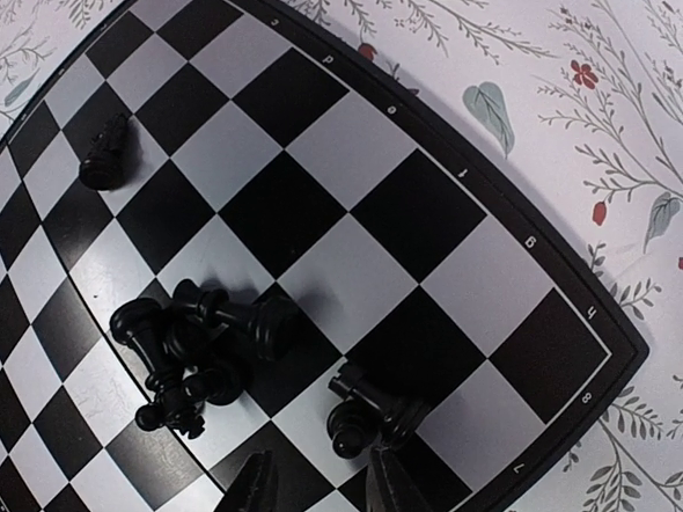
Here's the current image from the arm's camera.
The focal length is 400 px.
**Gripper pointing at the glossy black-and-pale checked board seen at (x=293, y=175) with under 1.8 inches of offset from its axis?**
No

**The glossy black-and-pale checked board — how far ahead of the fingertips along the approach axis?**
I'd say 2.6 inches.

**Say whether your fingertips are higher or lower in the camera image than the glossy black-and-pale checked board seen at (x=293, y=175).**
The fingertips are lower in the camera image.

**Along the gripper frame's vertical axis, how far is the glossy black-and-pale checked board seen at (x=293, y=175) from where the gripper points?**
It's 2.3 inches up in the gripper's frame.

